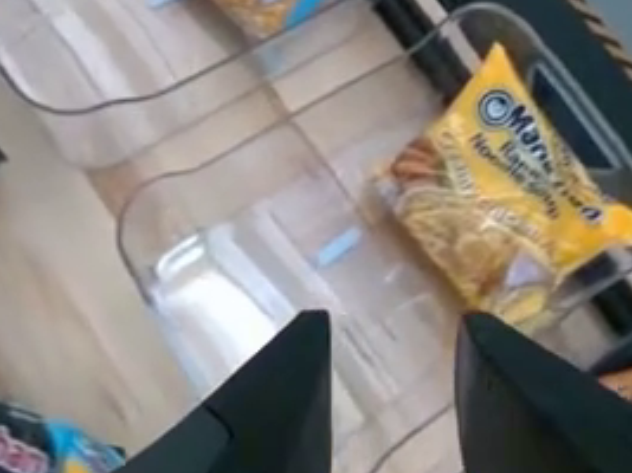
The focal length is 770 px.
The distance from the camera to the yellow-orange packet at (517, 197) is 17 inches.
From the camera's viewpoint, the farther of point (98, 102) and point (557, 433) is point (98, 102).
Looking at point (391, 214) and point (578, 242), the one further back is point (391, 214).
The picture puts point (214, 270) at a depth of 18 inches.
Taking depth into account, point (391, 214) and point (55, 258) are 8 inches apart.
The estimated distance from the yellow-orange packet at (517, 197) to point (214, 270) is 7 inches.
